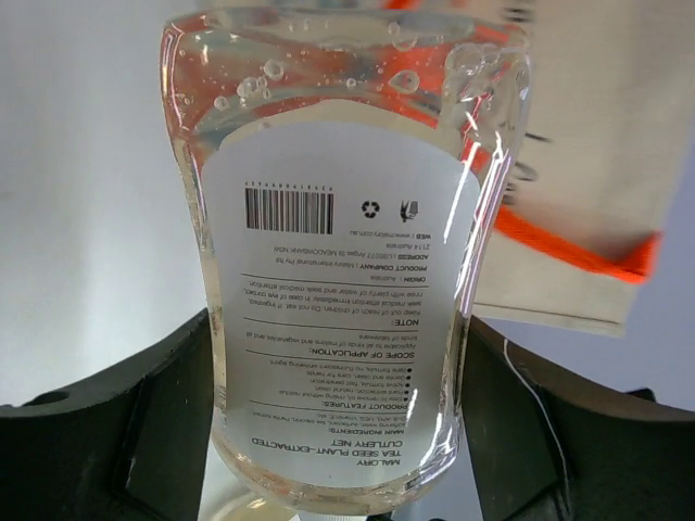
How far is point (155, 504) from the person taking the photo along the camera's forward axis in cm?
8.8

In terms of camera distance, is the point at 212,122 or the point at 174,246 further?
the point at 174,246

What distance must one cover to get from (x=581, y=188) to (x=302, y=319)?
0.806ft

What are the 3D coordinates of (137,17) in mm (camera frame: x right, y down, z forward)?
(-113, -131, 223)

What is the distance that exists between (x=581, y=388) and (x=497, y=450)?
29 mm

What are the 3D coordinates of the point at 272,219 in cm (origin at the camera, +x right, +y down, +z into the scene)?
(-1.7, -1.0, 9.3)

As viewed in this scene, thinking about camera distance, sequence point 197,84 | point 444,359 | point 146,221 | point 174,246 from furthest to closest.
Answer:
point 174,246 > point 146,221 > point 444,359 > point 197,84

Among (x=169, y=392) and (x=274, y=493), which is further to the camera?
(x=274, y=493)

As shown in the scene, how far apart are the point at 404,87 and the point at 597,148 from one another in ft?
0.740

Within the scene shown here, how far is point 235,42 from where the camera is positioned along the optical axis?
0.283ft

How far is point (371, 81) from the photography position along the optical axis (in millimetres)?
89

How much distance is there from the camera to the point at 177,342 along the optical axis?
10.8cm

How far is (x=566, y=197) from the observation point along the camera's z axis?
27.8cm

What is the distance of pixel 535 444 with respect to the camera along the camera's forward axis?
0.253 ft

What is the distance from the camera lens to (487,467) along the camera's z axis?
0.105m

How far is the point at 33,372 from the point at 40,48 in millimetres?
151

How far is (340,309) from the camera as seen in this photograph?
0.100 m

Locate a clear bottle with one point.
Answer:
(337, 217)
